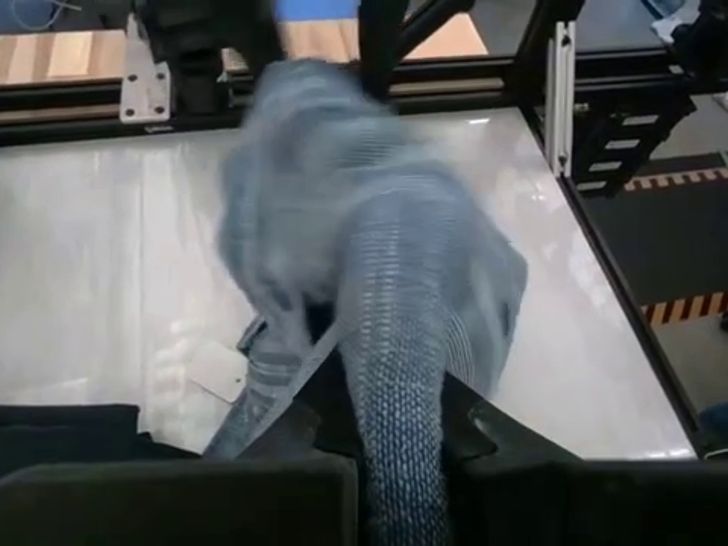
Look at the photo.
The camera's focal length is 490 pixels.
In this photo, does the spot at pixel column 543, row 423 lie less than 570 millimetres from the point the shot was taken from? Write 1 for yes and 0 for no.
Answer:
1
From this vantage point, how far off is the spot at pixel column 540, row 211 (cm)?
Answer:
Measured from the camera, the spot at pixel column 540, row 211 is 51.1 centimetres away.
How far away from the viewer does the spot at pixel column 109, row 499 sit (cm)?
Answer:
In camera coordinates, the spot at pixel column 109, row 499 has a depth of 3.4 centimetres.
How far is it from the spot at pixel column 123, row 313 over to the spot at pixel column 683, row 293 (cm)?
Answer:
The distance of the spot at pixel column 123, row 313 from the spot at pixel column 683, row 293 is about 159.9 centimetres.
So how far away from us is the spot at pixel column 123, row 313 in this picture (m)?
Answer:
The spot at pixel column 123, row 313 is at a depth of 0.401 metres.
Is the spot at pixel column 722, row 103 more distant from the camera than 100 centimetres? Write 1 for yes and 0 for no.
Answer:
1
